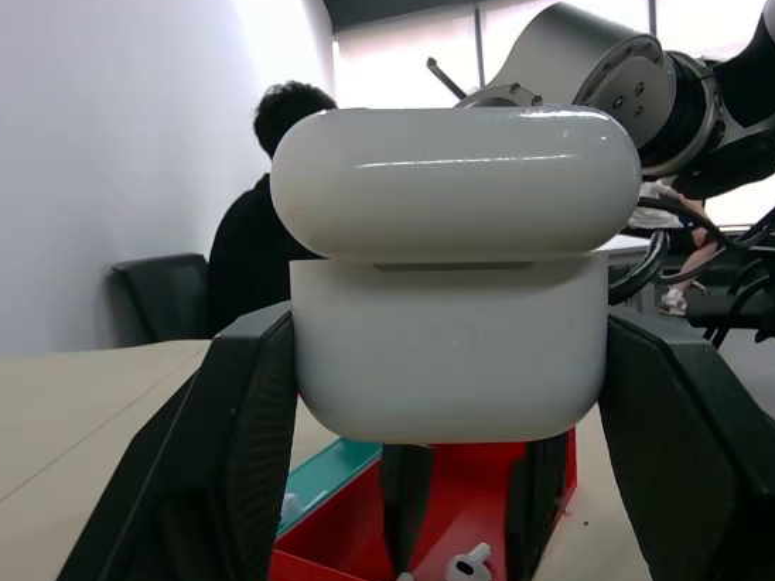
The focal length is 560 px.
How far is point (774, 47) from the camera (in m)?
0.279
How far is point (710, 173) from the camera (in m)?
0.322
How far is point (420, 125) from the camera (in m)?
0.077
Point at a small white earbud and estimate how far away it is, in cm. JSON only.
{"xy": [468, 577], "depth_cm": 22.7}
